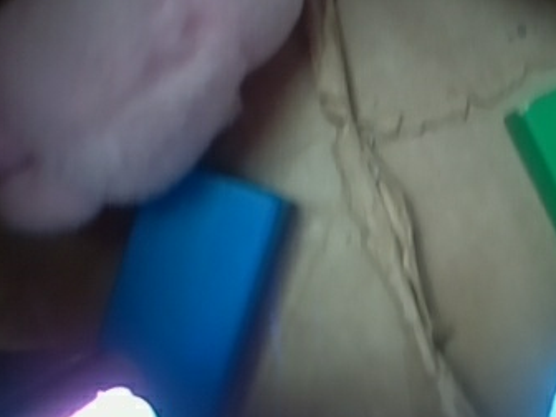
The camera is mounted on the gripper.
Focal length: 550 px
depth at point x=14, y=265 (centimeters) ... 15.6
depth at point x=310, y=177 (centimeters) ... 15.0
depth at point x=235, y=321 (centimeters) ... 13.4
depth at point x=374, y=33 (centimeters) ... 14.7
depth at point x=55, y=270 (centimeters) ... 15.6
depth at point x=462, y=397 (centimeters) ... 13.8
